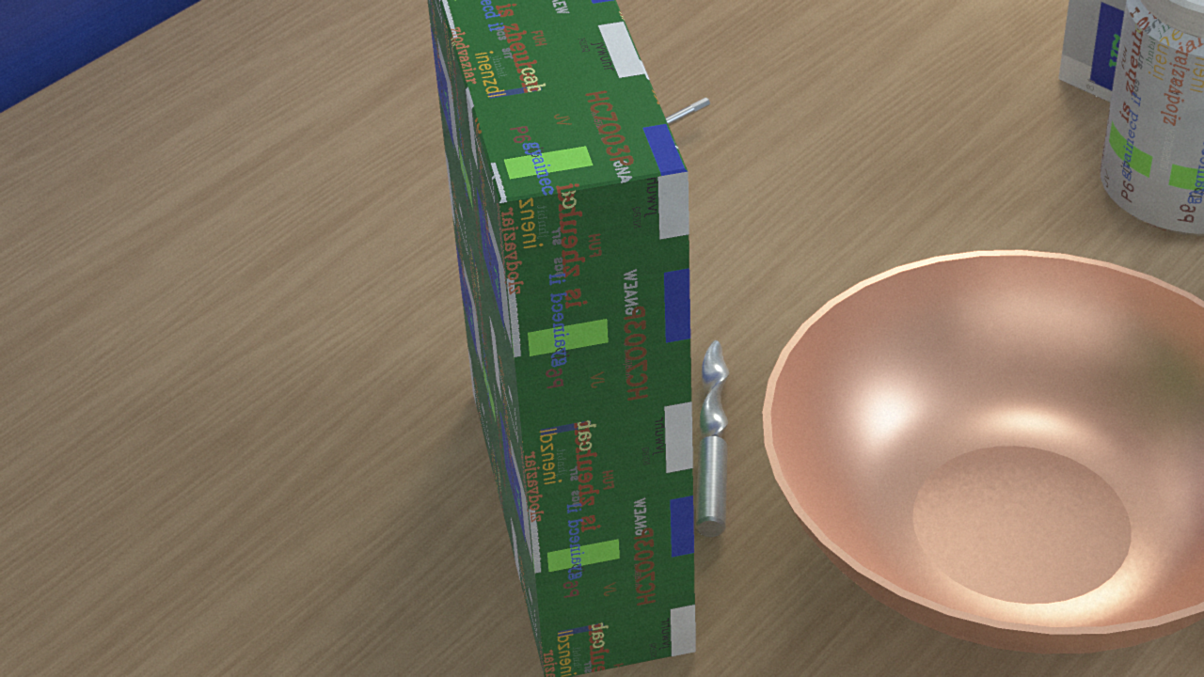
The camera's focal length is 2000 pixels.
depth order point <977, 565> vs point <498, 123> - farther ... Point <977, 565>.
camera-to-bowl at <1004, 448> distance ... 0.782 meters.
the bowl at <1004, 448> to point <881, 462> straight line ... 0.050 meters.
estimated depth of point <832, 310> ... 0.770 meters.
